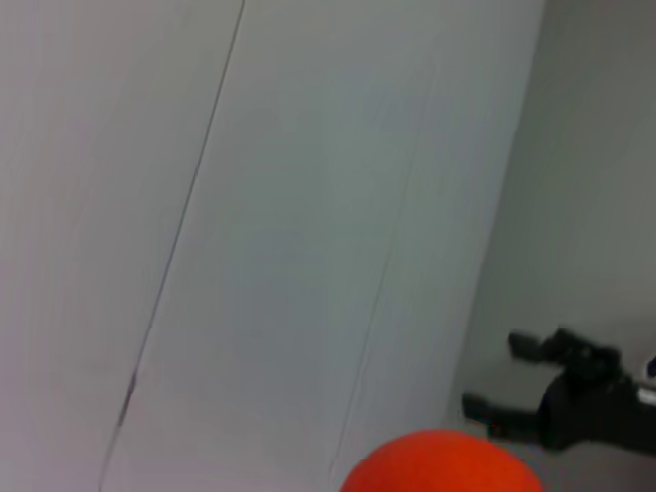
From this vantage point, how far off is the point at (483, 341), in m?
The point at (483, 341) sits about 0.975 metres away.
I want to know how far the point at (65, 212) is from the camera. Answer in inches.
Looks like 15.6 inches.
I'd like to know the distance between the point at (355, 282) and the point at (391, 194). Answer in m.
Close to 0.114 metres.
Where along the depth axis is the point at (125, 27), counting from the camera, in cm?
Roughly 40.8 centimetres from the viewpoint.
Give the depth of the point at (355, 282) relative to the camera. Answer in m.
The camera is 0.686 metres from the point at (355, 282).
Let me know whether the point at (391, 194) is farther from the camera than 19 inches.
yes
